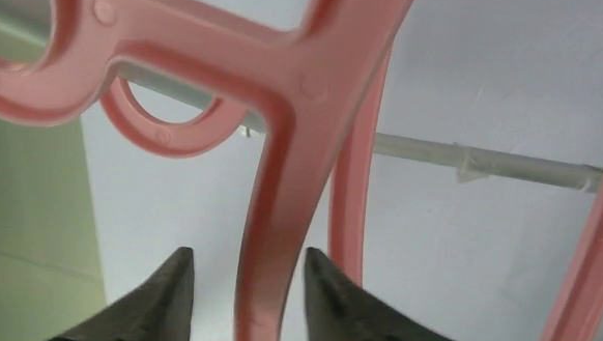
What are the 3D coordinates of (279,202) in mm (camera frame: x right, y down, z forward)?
(-6, 9, 122)

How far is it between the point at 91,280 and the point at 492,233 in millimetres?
914

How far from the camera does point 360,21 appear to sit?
0.104 metres

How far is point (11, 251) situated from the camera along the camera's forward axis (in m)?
1.099

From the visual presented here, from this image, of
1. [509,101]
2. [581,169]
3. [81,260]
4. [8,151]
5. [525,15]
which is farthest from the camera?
[81,260]

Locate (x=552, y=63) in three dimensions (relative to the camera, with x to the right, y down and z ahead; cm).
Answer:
(29.2, -12.4, 56.2)

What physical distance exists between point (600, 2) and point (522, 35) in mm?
77

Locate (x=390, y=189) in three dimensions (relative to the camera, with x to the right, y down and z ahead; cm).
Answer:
(12.6, 2.8, 66.5)

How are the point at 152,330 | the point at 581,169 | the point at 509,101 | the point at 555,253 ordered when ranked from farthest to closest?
1. the point at 555,253
2. the point at 509,101
3. the point at 581,169
4. the point at 152,330

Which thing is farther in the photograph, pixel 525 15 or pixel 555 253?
pixel 555 253

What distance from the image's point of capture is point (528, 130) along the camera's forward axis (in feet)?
1.951

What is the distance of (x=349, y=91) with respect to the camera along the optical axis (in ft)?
0.357

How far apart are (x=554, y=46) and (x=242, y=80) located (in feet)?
1.817

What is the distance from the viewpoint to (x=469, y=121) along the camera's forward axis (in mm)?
606

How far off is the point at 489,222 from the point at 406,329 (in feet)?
2.036

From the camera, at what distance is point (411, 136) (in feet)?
2.064

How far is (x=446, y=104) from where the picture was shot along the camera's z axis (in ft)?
1.983

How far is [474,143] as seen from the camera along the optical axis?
61.6cm

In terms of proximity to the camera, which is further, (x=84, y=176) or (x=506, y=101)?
(x=84, y=176)

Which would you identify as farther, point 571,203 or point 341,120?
point 571,203

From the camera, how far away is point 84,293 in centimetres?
109.0

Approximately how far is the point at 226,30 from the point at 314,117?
29 mm

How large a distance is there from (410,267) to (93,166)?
57.4cm
